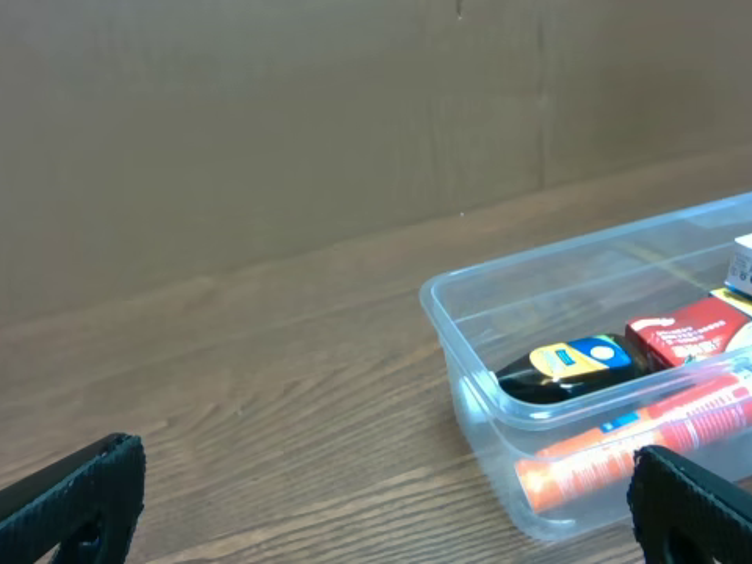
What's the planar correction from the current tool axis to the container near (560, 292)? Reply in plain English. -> It's 114 mm right and 78 mm down.
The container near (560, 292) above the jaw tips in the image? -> Yes.
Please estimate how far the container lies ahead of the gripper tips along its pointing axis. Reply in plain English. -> Looks like 225 mm.
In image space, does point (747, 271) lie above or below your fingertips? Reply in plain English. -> In the shot, point (747, 271) is above the fingertips.
